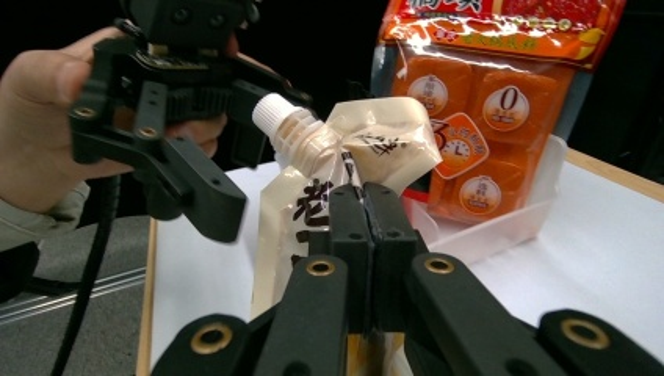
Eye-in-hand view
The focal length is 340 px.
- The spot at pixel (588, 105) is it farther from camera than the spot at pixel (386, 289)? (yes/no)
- yes
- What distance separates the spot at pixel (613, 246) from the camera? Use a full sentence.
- Relative to the camera, the spot at pixel (613, 246) sits at a depth of 31.0 centimeters.
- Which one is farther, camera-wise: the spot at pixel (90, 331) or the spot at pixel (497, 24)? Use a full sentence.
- Of the spot at pixel (90, 331) and the spot at pixel (497, 24), the one sitting further away is the spot at pixel (90, 331).
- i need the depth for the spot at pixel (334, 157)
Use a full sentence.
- In camera coordinates, the spot at pixel (334, 157) has a depth of 11.6 centimeters.
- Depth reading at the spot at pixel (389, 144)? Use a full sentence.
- Along the camera's viewing axis, the spot at pixel (389, 144) is 11.4 centimeters out.
